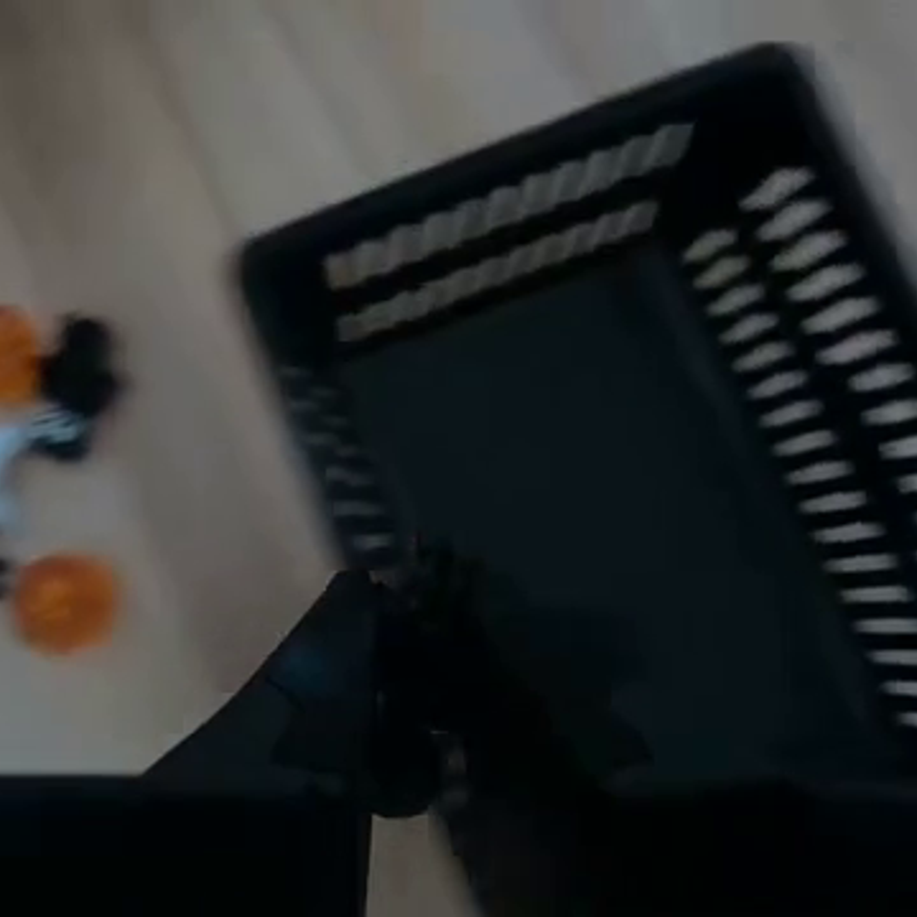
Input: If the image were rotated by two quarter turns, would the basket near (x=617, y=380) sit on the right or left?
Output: Left
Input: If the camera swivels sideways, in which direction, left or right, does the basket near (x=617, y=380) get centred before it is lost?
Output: Right
